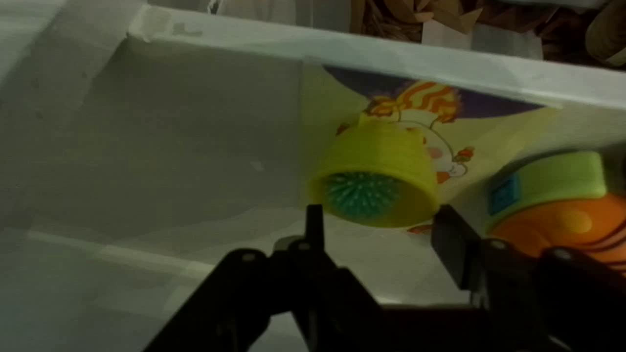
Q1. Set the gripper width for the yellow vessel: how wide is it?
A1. 5.2 cm or so.

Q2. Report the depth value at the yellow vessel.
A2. The camera is 14.9 cm from the yellow vessel.

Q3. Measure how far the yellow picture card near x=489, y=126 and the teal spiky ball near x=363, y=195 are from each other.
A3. I get 6.2 cm.

